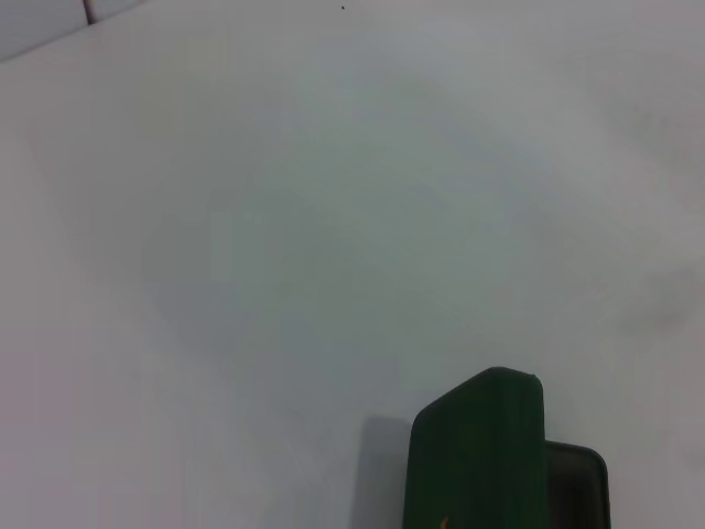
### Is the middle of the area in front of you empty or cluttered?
Empty

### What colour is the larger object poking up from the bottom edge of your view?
Dark green

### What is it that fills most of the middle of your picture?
A smooth, pale surface

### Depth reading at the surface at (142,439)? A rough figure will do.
27 cm

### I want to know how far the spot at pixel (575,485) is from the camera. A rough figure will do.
26 cm

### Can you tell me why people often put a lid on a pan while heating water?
A lid keeps the heat in, so the water boils sooner.

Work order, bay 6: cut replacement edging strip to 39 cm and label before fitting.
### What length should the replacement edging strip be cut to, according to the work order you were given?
The edging strip should be cut to 39 cm.

